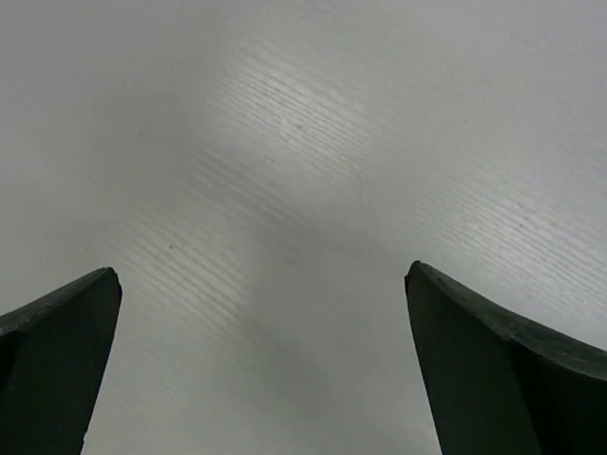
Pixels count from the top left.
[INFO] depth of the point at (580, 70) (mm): 215
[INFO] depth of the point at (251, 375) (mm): 235
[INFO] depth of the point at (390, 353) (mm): 227
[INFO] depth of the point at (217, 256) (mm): 235
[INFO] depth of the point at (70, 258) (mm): 244
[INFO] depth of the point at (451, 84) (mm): 221
